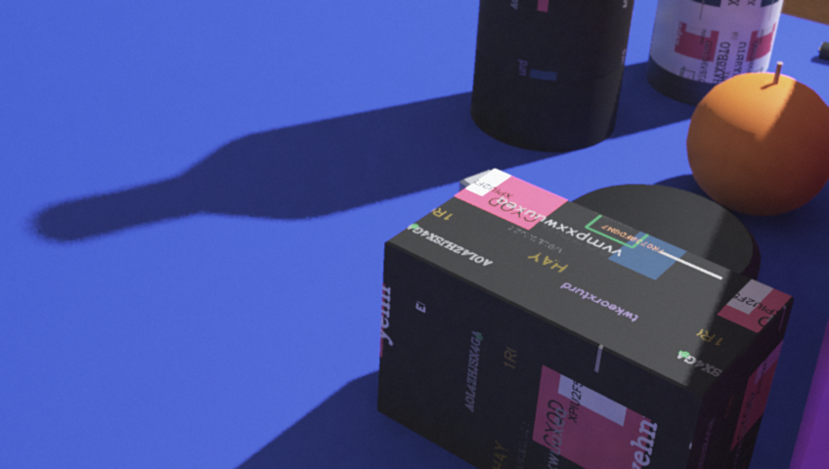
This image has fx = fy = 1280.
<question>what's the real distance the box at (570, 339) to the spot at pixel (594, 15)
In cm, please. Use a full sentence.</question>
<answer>Measured point to point, the box at (570, 339) and the spot at pixel (594, 15) are 24.7 cm apart.</answer>
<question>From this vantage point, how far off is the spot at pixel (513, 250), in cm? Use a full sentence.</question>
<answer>The spot at pixel (513, 250) is at a depth of 42.9 cm.</answer>
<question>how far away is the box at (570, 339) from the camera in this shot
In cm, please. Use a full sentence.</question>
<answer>Measured from the camera, the box at (570, 339) is 39.6 cm away.</answer>
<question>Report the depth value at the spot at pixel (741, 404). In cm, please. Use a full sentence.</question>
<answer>As far as I can tell, the spot at pixel (741, 404) is 41.3 cm from the camera.</answer>
